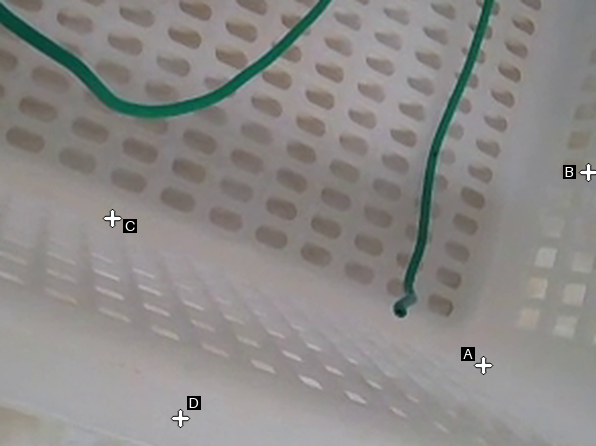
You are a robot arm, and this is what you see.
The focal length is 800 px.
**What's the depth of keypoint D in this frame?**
13.6 centimeters

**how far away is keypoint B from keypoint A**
7.2 centimeters

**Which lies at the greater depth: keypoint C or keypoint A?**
keypoint A

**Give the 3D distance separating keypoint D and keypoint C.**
10.9 centimeters

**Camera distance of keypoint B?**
26.6 centimeters

